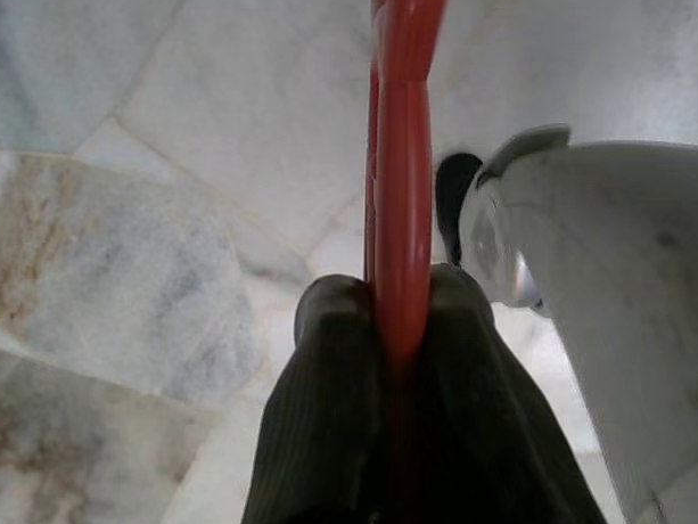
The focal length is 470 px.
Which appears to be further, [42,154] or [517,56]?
[42,154]

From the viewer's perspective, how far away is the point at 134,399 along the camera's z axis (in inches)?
27.64

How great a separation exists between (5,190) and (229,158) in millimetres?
335

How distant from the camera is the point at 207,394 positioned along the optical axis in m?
0.69

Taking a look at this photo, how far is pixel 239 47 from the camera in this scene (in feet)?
1.89

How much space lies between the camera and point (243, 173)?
61.0cm

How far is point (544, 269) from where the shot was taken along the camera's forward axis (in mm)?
192

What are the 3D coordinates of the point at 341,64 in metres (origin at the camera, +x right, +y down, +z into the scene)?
(-0.010, -0.242, 0.565)

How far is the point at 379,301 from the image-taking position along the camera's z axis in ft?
0.23

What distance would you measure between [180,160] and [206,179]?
0.04m

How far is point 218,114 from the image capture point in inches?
23.51

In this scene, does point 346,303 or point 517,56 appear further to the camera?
point 517,56

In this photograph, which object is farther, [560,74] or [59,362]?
[59,362]

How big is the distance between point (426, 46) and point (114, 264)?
0.69 metres

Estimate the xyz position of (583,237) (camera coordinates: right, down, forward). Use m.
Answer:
(0.084, -0.009, 0.163)

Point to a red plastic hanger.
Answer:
(403, 161)

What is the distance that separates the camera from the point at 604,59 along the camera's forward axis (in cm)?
53.3

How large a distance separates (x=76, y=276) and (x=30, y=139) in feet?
0.65
